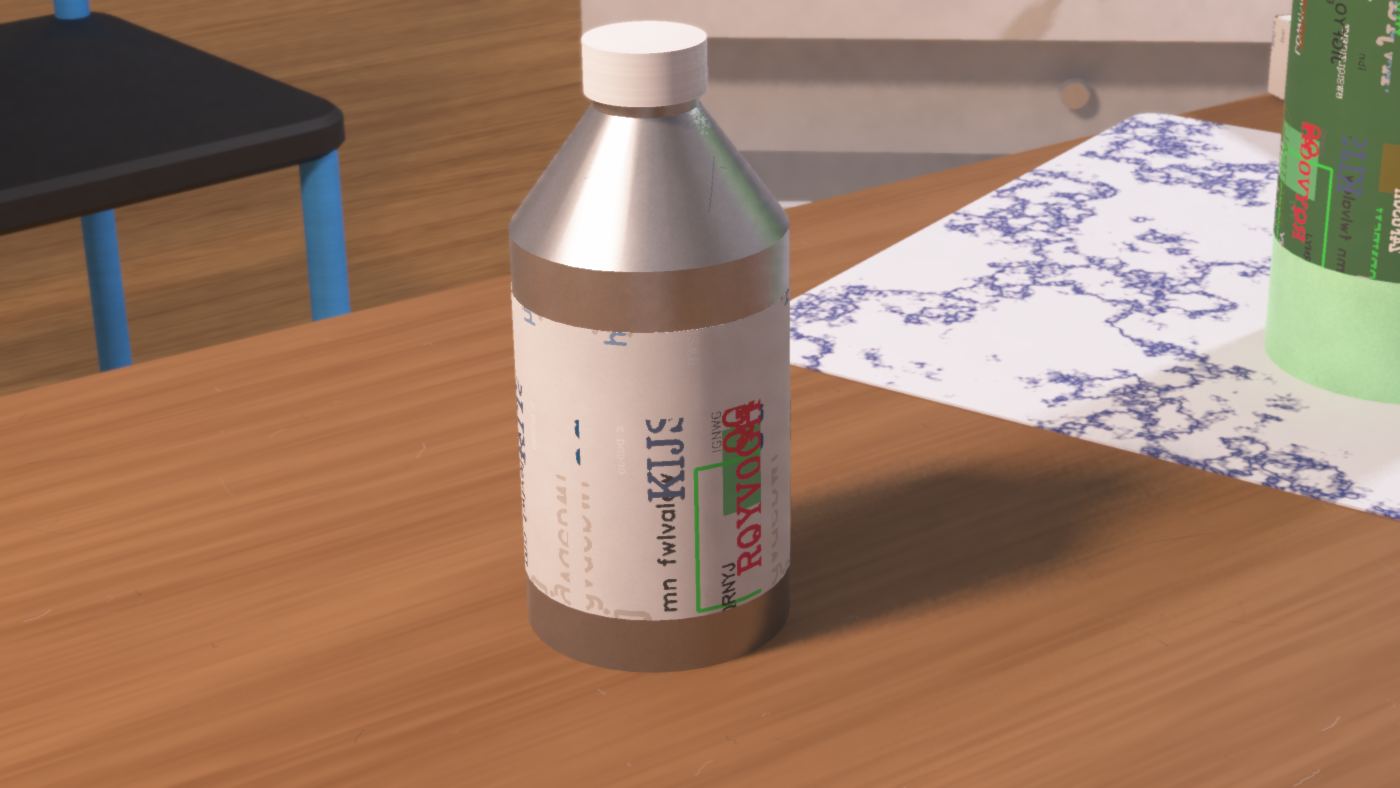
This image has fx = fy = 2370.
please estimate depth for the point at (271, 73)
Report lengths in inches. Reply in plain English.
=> 137.1 inches from the camera.
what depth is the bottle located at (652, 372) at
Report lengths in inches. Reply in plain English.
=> Looks like 22.3 inches.
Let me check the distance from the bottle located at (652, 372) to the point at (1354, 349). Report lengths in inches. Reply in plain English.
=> About 11.0 inches.
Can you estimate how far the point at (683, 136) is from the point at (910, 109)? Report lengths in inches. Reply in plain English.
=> They're about 63.1 inches apart.
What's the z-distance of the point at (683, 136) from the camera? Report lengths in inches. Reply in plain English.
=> The depth is 22.2 inches.
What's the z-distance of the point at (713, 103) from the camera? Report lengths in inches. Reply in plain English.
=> Depth: 84.9 inches.
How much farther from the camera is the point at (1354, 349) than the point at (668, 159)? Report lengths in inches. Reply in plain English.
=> I'd say 7.1 inches.
